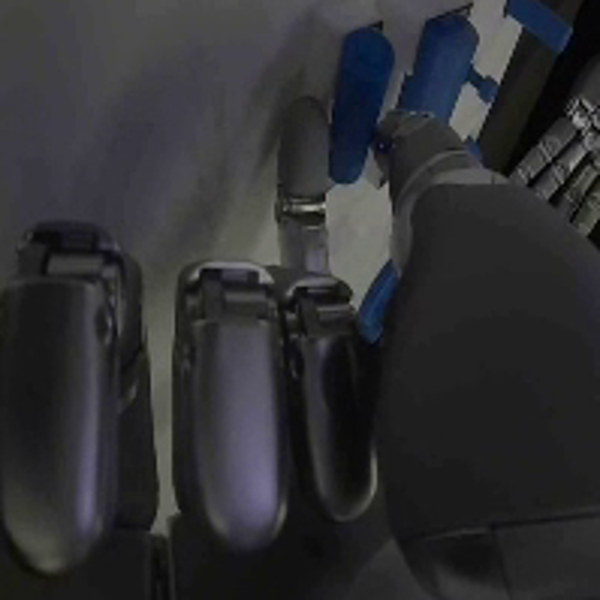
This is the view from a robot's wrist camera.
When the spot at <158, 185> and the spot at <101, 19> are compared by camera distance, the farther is the spot at <158, 185>.
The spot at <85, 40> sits 0.070 m from the camera.
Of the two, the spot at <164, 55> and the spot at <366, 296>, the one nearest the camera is the spot at <164, 55>.
